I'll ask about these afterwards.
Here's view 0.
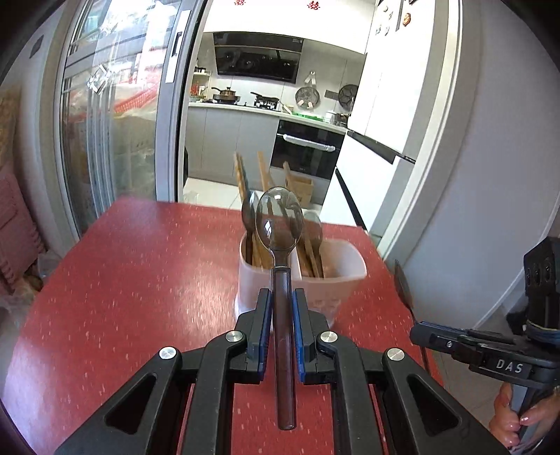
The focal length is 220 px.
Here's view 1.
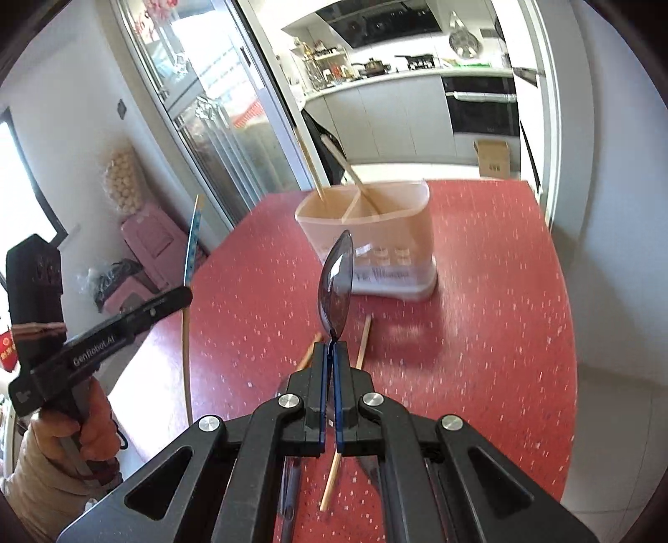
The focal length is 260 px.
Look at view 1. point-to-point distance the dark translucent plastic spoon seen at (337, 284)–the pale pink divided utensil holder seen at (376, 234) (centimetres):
16
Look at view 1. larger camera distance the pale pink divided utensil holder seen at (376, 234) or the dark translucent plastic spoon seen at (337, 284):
pale pink divided utensil holder
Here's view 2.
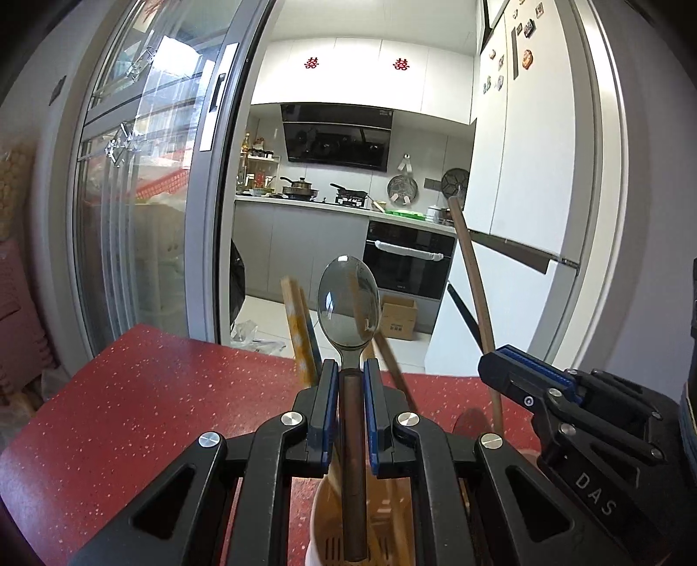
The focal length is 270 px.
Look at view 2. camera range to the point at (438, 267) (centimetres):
175
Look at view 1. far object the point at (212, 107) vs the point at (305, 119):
point at (305, 119)
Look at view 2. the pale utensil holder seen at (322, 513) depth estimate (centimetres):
10
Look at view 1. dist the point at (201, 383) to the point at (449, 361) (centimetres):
35
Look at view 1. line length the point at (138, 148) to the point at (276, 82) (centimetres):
113
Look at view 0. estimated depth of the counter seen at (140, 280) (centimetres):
31
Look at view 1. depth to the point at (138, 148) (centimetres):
103
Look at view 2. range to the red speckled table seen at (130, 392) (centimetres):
26
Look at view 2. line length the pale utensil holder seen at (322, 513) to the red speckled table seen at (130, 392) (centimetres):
34
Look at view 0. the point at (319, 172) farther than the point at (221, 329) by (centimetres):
161
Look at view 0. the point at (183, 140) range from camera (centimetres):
52
